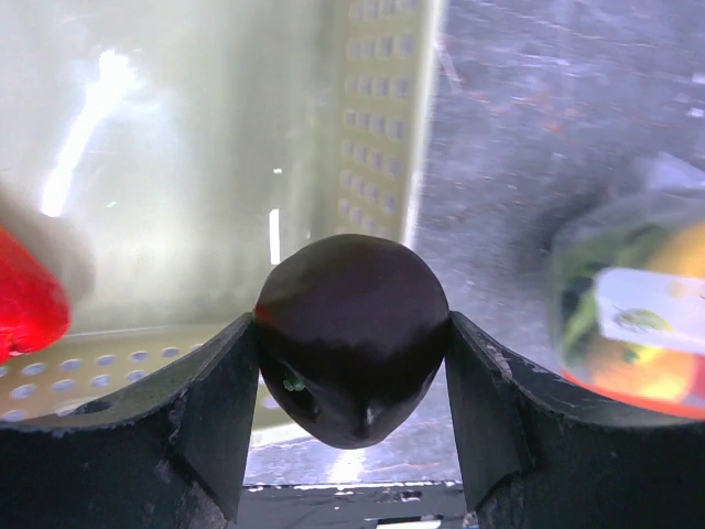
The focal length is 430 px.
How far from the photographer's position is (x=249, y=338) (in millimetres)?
124

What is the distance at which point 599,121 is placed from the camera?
0.941ft

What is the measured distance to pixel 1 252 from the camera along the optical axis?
16.8 cm

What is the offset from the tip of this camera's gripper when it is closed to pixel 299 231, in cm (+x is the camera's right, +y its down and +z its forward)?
(-3.1, -3.7, 9.1)

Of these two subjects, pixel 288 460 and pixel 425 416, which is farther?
pixel 425 416

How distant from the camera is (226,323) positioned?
0.807ft

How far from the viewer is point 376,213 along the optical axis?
185 millimetres

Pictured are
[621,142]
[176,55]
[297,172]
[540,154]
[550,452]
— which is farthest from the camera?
[621,142]

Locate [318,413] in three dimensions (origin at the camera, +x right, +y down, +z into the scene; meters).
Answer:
(-0.012, 0.043, 0.123)

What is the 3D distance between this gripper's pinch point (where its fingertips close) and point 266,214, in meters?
0.104

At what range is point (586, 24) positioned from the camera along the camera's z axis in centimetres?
25.5

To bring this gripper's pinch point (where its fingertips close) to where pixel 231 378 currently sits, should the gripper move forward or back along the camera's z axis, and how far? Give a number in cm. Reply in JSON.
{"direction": "back", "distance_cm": 4.4}

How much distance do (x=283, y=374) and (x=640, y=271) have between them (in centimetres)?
20.1

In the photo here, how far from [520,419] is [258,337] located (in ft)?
0.261

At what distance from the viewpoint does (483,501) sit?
9.9 centimetres

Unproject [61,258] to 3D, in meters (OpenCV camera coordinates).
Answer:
(-0.141, -0.003, 0.201)

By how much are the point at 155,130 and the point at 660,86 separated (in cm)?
32.3

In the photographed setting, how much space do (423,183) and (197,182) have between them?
127 millimetres

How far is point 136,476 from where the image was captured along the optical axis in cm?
6.1

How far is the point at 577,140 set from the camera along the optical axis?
0.938 feet

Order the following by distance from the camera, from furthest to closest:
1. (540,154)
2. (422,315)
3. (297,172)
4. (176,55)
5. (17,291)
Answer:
(540,154)
(297,172)
(176,55)
(17,291)
(422,315)

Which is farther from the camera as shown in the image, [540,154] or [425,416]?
[425,416]

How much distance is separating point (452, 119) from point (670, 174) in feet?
0.653

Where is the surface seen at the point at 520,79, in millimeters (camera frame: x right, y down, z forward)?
(96, -109, 254)

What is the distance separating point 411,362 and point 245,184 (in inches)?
5.58

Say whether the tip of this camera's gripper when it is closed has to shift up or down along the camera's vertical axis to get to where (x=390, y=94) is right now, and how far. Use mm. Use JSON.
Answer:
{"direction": "up", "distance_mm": 84}
